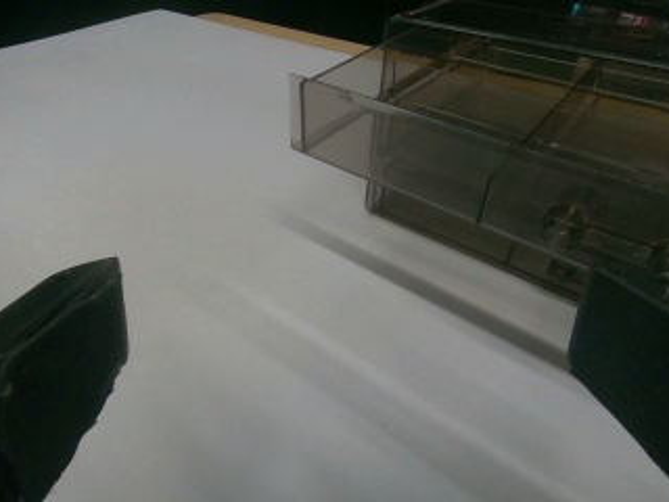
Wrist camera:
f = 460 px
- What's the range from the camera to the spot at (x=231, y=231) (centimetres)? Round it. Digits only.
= 25
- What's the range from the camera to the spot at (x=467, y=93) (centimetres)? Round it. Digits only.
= 21
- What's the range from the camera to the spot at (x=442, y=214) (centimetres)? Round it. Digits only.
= 24
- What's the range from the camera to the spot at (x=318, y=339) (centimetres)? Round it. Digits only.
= 20
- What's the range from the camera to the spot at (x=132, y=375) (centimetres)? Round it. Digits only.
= 18
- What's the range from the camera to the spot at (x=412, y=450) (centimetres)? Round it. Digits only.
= 16
